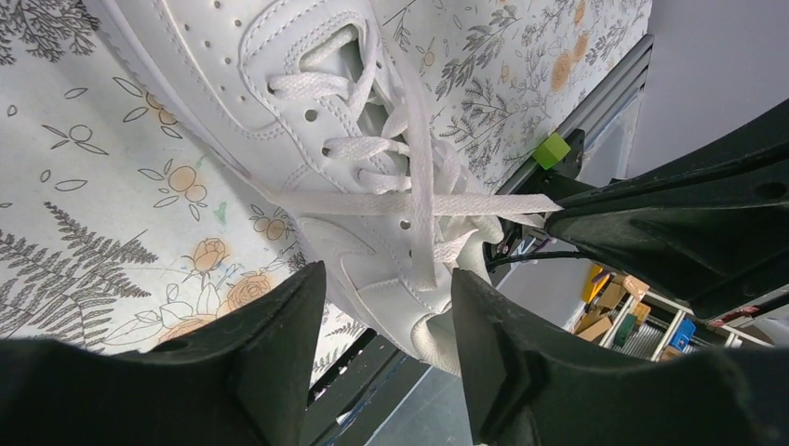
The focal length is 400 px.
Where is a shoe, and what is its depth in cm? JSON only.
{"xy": [274, 74], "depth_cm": 12.7}
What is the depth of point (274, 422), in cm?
8.8
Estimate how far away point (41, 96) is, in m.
0.141
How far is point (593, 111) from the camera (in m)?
0.509
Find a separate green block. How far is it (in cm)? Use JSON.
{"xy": [552, 150], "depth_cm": 42.4}
